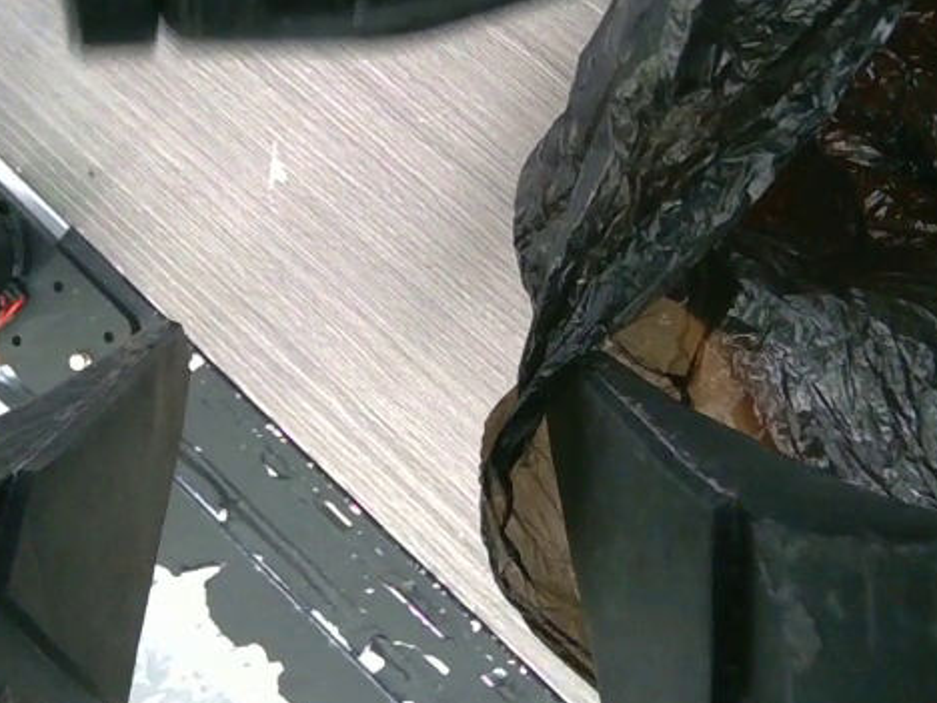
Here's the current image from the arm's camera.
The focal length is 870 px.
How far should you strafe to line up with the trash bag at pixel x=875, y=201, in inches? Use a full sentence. The lateral shift required before the jaws line up with the trash bag at pixel x=875, y=201 is 7.7 in right.
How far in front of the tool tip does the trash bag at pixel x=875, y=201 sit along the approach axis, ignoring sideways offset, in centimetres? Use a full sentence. The remaining forward travel before the fingers are even with the trash bag at pixel x=875, y=201 is 14.5 cm.
